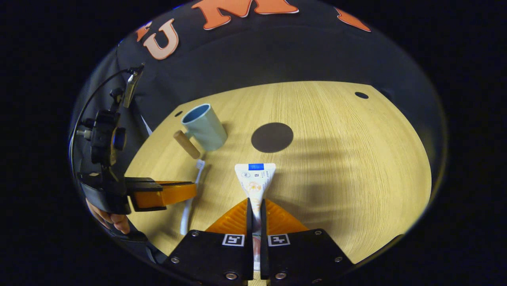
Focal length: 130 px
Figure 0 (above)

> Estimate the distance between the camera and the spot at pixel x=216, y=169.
Roughly 23.3 centimetres
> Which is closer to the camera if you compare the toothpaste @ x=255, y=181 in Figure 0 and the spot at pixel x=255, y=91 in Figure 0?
The toothpaste @ x=255, y=181 in Figure 0
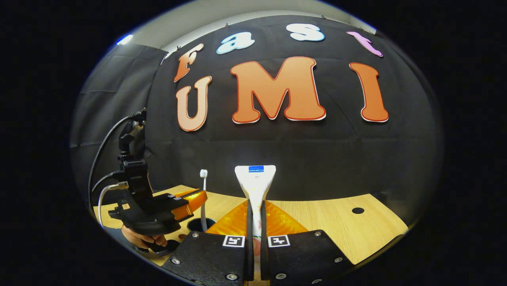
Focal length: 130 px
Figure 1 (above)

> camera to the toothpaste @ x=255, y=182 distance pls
Roughly 14.1 centimetres
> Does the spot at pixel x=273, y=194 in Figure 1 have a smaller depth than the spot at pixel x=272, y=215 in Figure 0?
No
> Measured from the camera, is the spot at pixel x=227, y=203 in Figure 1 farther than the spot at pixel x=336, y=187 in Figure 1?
Yes
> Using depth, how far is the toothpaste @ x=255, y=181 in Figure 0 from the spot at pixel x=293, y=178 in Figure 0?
Roughly 7.0 centimetres
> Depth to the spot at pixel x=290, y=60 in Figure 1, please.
Roughly 37.4 centimetres
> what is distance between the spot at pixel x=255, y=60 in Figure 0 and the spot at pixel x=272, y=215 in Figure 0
Roughly 51.4 centimetres
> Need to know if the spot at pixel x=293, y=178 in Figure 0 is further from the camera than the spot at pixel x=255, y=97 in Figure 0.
No
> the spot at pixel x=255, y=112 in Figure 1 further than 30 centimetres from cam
Yes
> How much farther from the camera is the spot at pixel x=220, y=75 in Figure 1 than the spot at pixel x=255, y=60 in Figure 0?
12.0 centimetres
